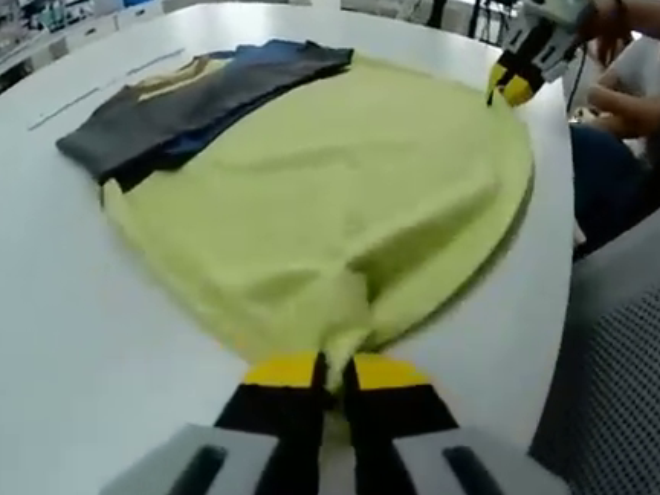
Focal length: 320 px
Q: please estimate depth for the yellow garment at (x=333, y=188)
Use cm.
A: I'd say 19.0 cm.
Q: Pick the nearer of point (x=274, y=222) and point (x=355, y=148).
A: The nearer one is point (x=274, y=222).
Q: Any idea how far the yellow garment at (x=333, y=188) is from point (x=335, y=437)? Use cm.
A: Straight line: 13.5 cm.
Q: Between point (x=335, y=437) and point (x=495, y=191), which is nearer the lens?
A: Point (x=335, y=437) is nearer.
